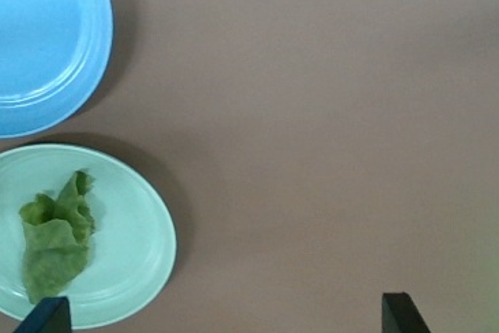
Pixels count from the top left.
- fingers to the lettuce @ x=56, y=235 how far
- roughly 333mm
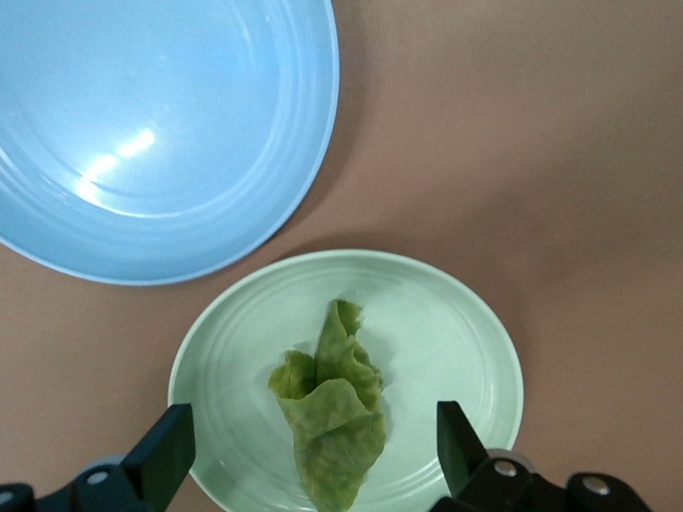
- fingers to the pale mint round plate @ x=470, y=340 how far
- roughly 105mm
